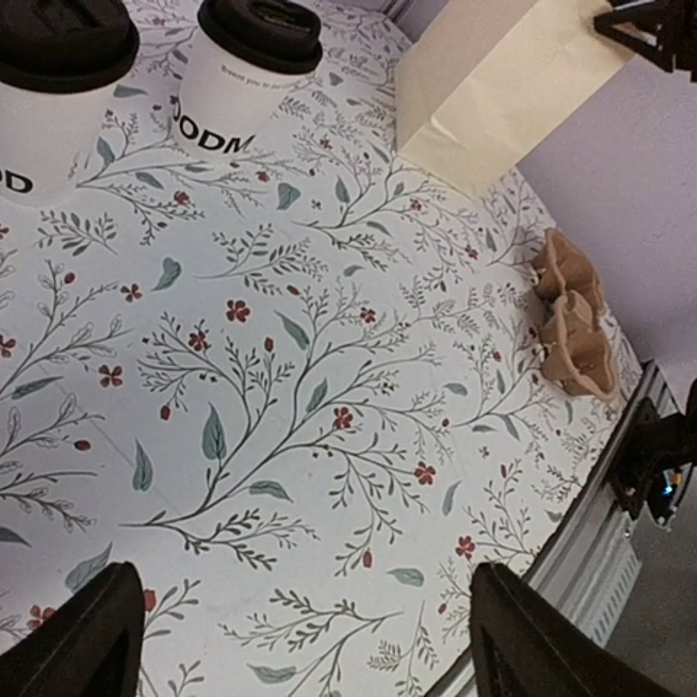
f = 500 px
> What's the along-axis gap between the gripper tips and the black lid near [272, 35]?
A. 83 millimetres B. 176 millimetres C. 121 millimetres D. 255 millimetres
D
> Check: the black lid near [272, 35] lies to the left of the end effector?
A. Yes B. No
A
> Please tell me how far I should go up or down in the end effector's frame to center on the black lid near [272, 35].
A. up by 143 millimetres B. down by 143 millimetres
A
